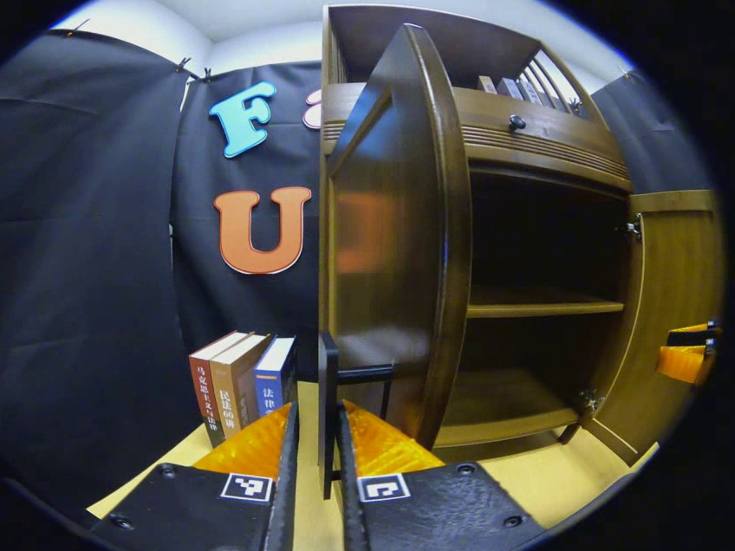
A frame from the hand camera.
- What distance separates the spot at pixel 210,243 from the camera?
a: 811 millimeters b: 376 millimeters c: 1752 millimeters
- a
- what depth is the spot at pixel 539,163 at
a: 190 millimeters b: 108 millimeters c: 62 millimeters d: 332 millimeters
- d
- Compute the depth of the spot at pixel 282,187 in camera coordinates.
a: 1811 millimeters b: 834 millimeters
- b
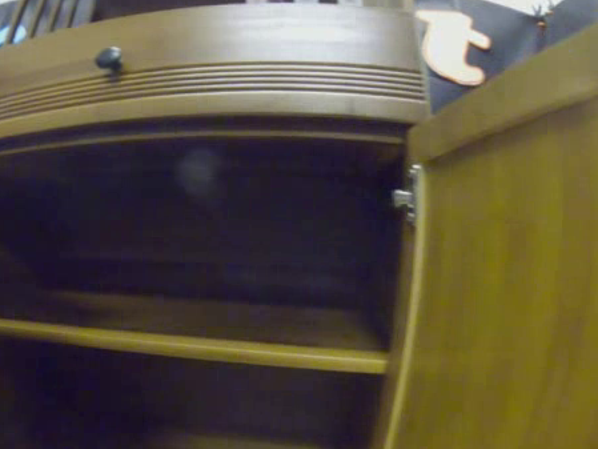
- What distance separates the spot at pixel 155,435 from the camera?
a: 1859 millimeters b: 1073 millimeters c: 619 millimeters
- c
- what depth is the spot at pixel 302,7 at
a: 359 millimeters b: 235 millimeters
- a
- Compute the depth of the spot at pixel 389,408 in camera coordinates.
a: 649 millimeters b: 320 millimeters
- b
